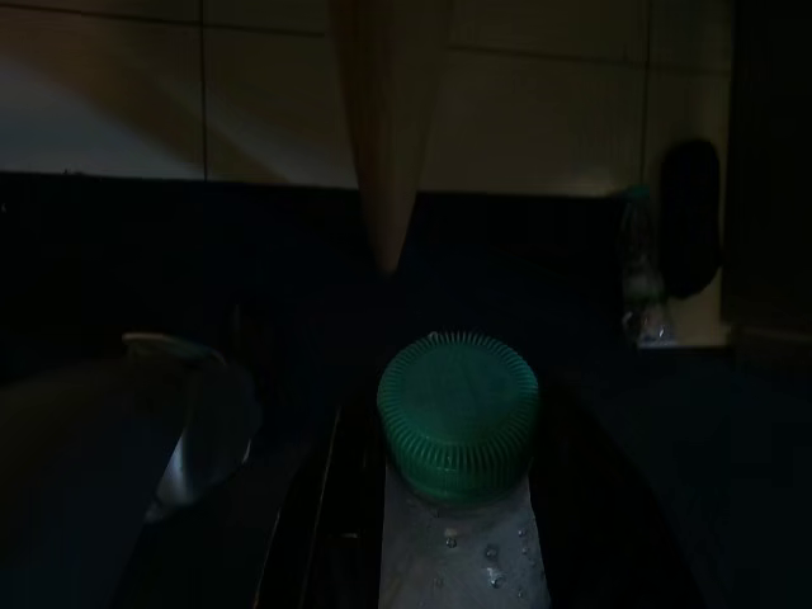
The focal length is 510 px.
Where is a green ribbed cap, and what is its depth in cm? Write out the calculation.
Pixel: (458, 393)
Opposite edges: (438, 500), (471, 334)
Apparent size = √((471 - 438)² + (500 - 334)²) = 169 px
Actual size ≈ 2.9 cm
Depth = focal length · actual size / apparent size = 510 · 2.9 / 169 = 8.8 cm
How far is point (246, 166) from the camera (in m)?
0.583
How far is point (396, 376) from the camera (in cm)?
8.8
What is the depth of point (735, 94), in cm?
61.3
